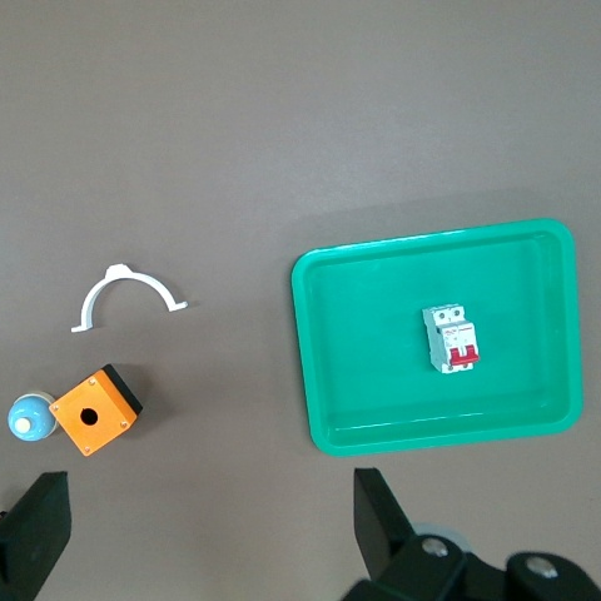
- the breaker at (450, 332) span across (centimetres): 5.4
- the breaker at (450, 332) measured length (centimetres): 7.6
